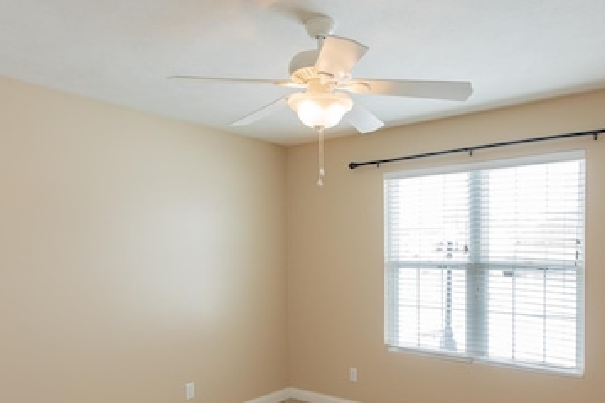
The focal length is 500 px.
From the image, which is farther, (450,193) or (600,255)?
(450,193)

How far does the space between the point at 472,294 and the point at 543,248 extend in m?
0.61

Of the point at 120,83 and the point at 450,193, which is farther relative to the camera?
the point at 450,193

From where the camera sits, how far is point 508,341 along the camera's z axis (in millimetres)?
3339

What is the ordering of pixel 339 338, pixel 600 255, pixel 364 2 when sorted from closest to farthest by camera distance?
pixel 364 2, pixel 600 255, pixel 339 338

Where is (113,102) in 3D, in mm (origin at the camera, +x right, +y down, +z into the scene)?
(-1237, -635, 3453)

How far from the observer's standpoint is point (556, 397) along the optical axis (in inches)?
121

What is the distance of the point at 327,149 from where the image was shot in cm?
450

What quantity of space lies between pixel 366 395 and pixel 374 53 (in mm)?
2796

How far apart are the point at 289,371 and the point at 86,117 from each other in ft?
9.13

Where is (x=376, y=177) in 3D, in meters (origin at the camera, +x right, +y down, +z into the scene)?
(0.62, -0.18, 4.12)

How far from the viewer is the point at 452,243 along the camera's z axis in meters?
3.71

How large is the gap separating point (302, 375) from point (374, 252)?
1.40 meters

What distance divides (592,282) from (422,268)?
1224 mm

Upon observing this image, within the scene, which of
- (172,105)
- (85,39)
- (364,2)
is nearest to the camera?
(364,2)

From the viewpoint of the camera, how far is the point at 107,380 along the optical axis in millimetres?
3272

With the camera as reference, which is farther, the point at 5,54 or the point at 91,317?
the point at 91,317

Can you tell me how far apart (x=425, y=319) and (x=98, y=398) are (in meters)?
2.42

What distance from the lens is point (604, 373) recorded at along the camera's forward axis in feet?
9.50

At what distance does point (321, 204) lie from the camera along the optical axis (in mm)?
4468

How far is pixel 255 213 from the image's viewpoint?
4.42m

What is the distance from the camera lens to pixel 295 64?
205cm

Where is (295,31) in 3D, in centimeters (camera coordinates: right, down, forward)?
(-2, -75, 234)
